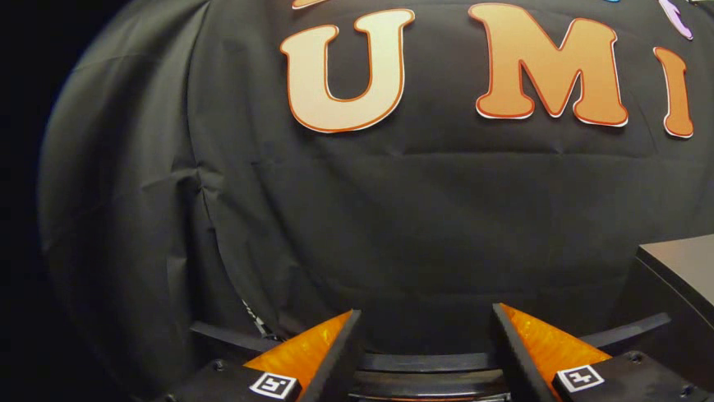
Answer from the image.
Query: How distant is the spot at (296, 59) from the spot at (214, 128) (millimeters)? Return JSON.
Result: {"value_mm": 286}
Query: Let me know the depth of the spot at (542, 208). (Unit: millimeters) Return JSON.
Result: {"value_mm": 447}
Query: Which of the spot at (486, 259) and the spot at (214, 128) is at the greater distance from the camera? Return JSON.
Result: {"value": "spot at (214, 128)"}
